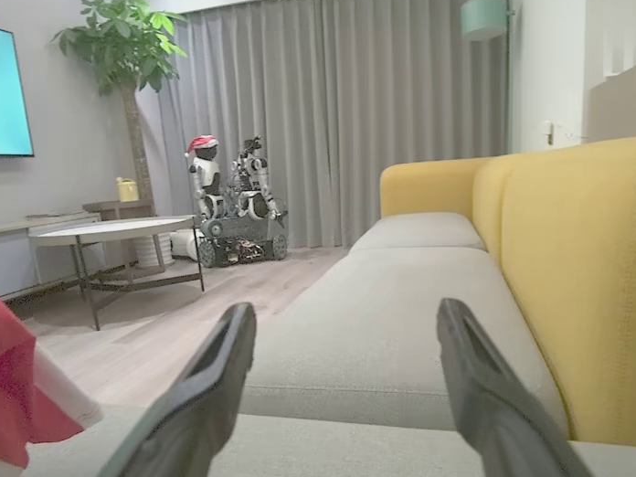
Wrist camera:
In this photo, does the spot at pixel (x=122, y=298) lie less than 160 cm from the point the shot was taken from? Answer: no
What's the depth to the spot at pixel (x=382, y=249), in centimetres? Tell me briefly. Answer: The estimated depth of the spot at pixel (x=382, y=249) from the camera is 165.2 cm.
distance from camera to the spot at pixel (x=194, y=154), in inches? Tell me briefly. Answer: The spot at pixel (x=194, y=154) lies at roughly 152.4 in from the camera.
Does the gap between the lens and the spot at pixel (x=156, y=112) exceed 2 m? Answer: yes
